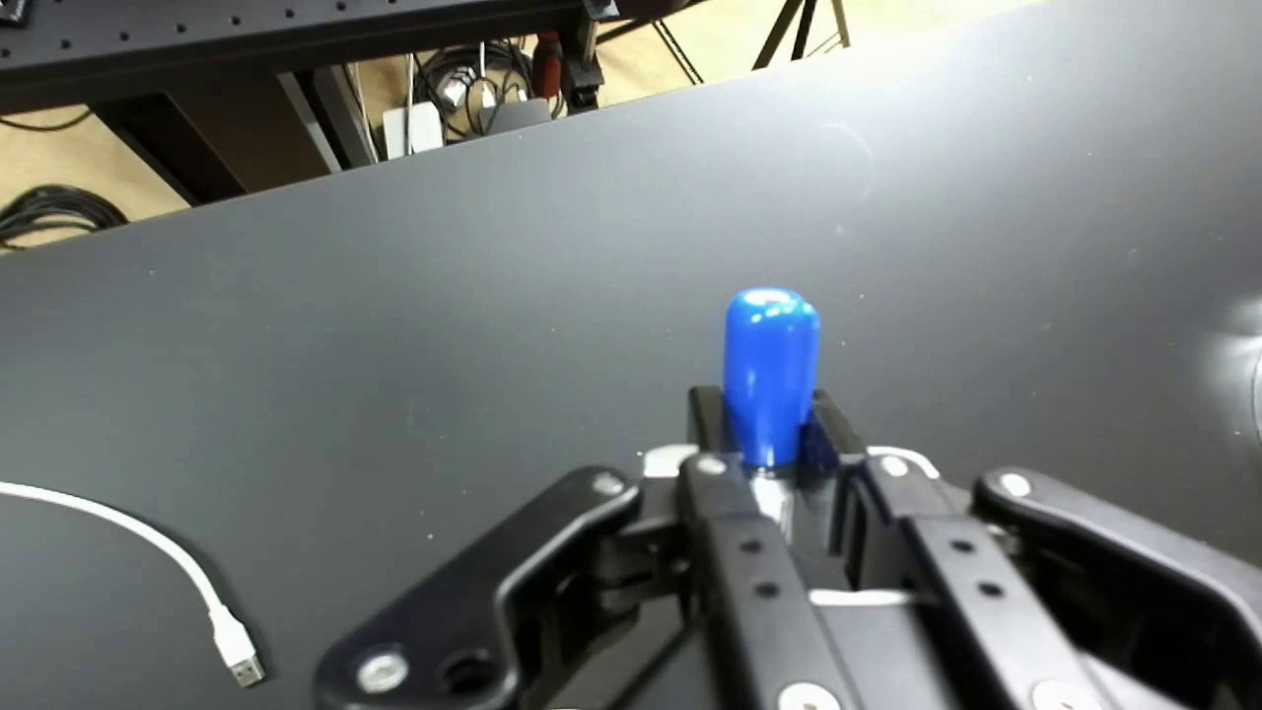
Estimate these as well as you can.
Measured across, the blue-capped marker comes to 1.9 cm.
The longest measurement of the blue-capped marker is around 3.8 cm.
